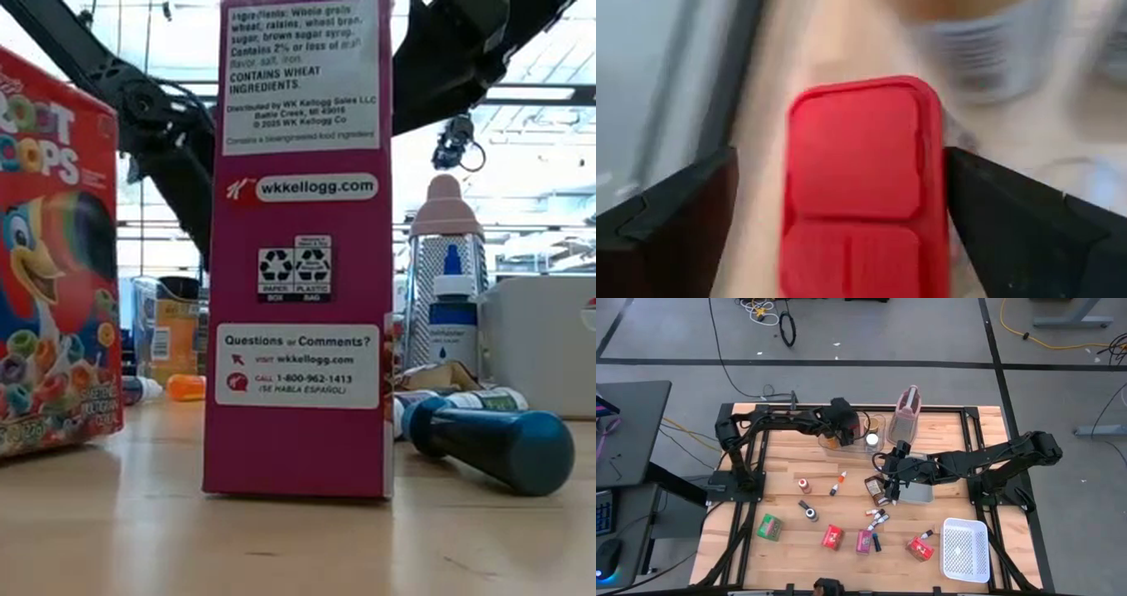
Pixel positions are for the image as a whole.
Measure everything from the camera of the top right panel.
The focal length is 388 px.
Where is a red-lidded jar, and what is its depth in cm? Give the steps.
Position in the image: (864, 193)
Edges: (785, 192), (943, 192)
Apparent size = 943 - 785 = 158 px
Real size ≈ 3.8 cm
Depth = focal length * real size / apparent size = 388 * 3.8 / 158 = 9.3 cm
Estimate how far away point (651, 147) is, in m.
1.463
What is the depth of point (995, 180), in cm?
8.2
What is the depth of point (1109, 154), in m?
0.149
